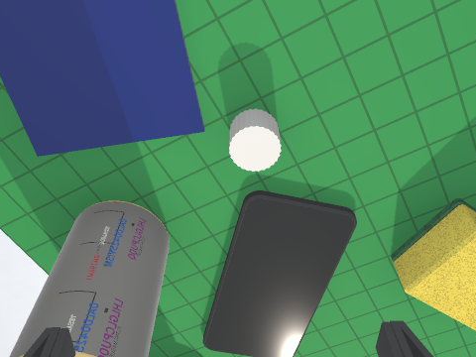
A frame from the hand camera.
**Question:** What lateral offset do the fingertips have to make up to be aligned with point (354,17) in cm?
**Answer:** 6.8 to the right

**Question:** In order to align with the tile near (91,69), should the arm translate left or right?
**Answer:** left

**Question:** Does the phone near (276,274) appear on the left or right relative to the tool tip?
**Answer:** right

**Question:** Is the cap near (254,140) less than 30 cm from where the fingers end?
**Answer:** Yep

**Question:** Say the depth of the can near (104,283). I need it in cm.
**Answer:** 24.1

**Question:** Would lining up on the can near (104,283) mean heading right?
**Answer:** Nope

**Question:** Give the lateral move that would center the gripper on point (140,154). I need it in cm.
**Answer:** 5.2 to the left

